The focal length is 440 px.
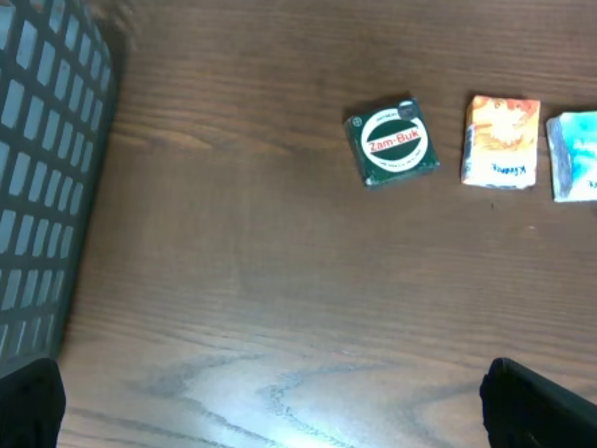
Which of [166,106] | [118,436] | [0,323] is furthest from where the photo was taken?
[166,106]

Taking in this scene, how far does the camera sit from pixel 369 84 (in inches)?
16.26

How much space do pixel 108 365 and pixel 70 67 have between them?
249 millimetres

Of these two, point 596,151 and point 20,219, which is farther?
point 596,151

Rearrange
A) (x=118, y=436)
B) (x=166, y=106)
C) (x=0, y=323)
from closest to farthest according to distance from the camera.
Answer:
(x=0, y=323), (x=118, y=436), (x=166, y=106)

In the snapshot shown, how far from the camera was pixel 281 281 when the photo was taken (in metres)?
0.39

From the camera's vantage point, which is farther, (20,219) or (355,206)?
(355,206)

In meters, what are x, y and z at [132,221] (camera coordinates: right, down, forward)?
(-0.154, -0.002, 0.394)

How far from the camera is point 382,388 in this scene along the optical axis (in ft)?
1.23

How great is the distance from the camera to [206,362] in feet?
1.24

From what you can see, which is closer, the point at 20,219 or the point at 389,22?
the point at 20,219

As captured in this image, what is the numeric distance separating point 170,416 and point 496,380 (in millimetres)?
347

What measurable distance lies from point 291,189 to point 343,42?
5.90 inches

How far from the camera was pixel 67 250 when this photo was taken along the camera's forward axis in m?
0.35

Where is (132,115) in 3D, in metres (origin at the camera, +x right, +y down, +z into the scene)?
(-0.159, -0.104, 0.408)

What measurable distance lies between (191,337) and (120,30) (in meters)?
0.30

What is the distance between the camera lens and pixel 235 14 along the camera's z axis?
42.3cm

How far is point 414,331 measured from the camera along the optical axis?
0.38m

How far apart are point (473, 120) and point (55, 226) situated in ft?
1.15

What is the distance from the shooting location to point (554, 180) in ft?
1.26

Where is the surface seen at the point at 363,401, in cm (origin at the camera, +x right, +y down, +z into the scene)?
(5.5, 15.1, 37.4)

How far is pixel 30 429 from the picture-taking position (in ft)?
0.27

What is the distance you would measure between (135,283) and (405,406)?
260 millimetres
